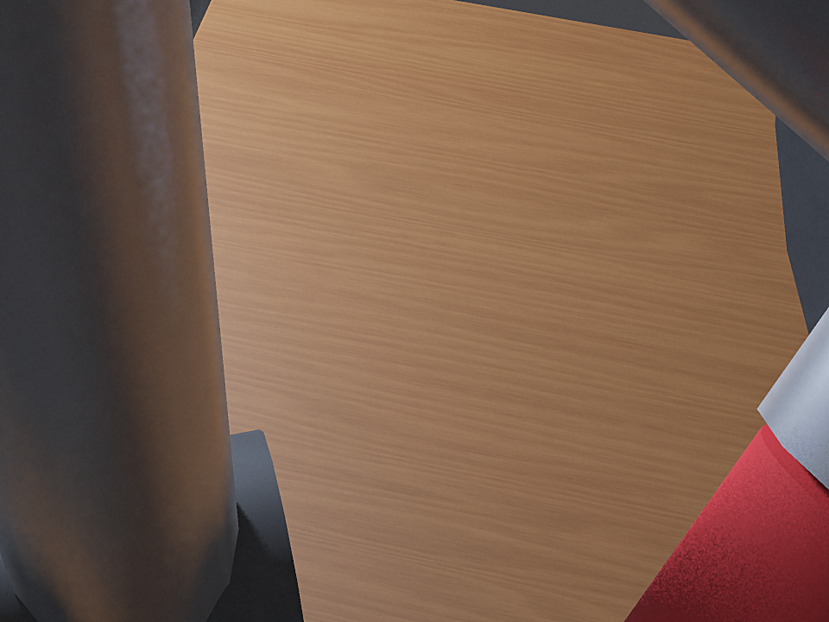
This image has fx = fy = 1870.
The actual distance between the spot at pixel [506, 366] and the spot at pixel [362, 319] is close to 72 mm.
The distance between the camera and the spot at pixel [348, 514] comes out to 807 mm.
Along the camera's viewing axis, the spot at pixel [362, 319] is 874 mm out.
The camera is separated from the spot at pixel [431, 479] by 818 mm.
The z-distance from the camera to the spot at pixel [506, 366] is 857 mm.
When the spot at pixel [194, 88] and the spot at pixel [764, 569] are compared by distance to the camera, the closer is the spot at pixel [764, 569].
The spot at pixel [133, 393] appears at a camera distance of 463 mm.
